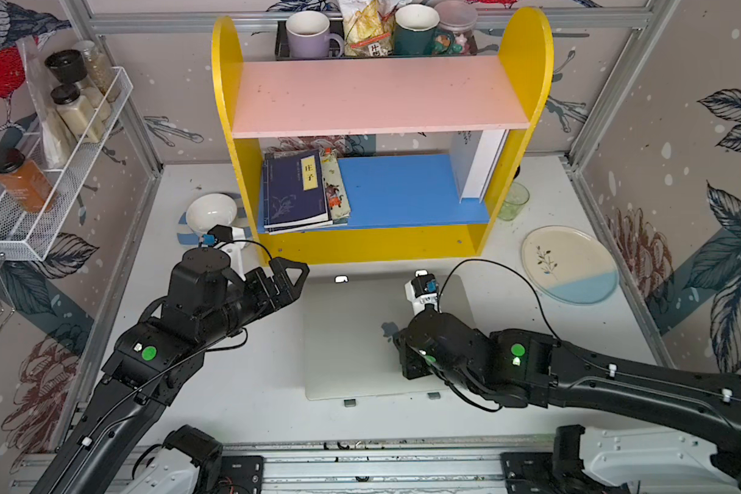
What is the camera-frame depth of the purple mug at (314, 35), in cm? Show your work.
Edges: (287, 35), (341, 35)
Physical span ≈ 10.1 cm
Span in pixels = 341 - 287 = 54 px
Focal length ≈ 440 px
Distance from the camera = focal length · physical span / span in pixels = 440 · 10.1 / 54 = 82.3 cm
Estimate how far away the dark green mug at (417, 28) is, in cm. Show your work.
Edges: (417, 1), (417, 55)
Physical span ≈ 10.7 cm
Span in pixels = 55 - 1 = 54 px
Distance from the camera = focal length · physical span / span in pixels = 440 · 10.7 / 54 = 87.2 cm
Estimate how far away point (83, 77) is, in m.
0.81
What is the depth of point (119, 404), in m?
0.45
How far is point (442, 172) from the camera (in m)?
1.00
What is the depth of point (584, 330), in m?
0.91
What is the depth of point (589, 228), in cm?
109.7
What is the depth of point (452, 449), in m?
0.79
